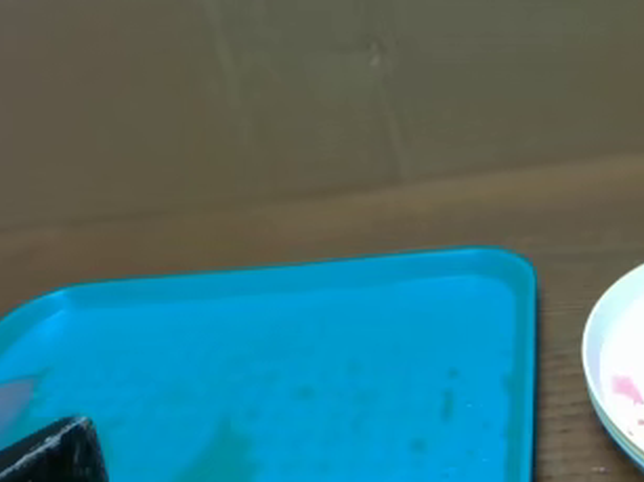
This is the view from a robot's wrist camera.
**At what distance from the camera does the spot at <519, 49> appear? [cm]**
55.7 cm

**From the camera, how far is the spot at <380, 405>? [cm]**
37.6 cm

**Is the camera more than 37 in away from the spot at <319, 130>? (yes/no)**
no

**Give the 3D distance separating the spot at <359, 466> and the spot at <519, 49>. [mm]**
379 mm

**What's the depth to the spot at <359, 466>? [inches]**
13.5 in

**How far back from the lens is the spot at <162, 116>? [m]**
0.692 m

